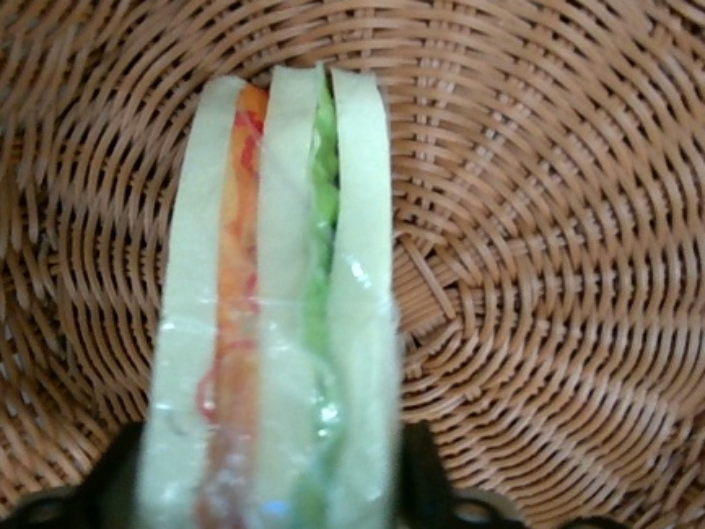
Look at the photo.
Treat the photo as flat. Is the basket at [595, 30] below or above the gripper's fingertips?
above
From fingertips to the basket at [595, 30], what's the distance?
0.140 m
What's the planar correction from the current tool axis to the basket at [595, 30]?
right 0.085 m; up 0.108 m
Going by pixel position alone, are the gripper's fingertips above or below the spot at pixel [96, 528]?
above
